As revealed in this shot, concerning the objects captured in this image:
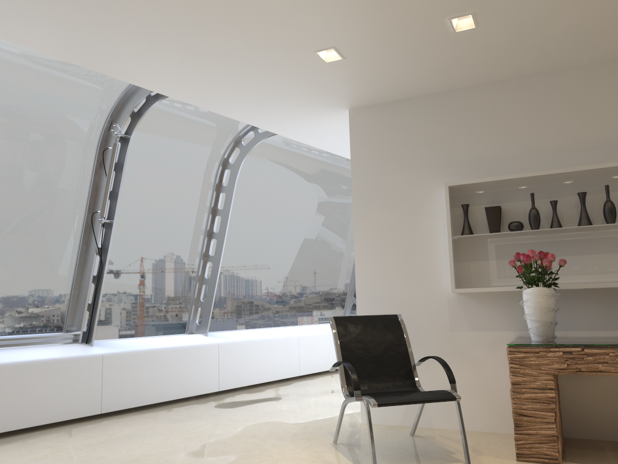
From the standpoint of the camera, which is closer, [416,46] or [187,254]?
[416,46]

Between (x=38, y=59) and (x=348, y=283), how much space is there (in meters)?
6.20

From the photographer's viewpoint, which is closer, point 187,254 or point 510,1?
point 510,1

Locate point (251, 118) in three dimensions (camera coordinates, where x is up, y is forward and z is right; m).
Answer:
(1.13, 5.30, -0.57)

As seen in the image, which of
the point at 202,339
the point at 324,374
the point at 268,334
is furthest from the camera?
the point at 324,374

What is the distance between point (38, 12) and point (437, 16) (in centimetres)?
253

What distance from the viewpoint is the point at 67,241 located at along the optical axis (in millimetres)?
5410

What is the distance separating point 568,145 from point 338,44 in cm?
203

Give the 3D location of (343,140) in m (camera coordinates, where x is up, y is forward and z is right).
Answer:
(1.04, 6.11, 0.39)

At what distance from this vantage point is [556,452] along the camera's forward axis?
340cm

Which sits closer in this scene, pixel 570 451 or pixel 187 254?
pixel 570 451

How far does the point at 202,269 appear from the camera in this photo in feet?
22.3

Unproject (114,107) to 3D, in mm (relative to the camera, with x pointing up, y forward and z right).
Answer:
(1234, 5327, -1937)

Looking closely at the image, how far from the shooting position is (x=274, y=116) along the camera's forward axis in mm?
5287

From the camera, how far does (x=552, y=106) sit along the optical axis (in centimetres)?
437

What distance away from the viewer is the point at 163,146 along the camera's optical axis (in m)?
6.02

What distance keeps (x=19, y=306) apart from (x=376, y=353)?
347cm

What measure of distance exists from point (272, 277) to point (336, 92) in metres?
3.77

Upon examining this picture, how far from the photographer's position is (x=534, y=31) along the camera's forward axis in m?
3.74

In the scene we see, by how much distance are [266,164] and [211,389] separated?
2.98 meters

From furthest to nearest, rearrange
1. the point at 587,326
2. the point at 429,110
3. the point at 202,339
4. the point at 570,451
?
1. the point at 202,339
2. the point at 429,110
3. the point at 587,326
4. the point at 570,451

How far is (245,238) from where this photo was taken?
24.0ft

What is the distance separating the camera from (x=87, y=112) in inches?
206
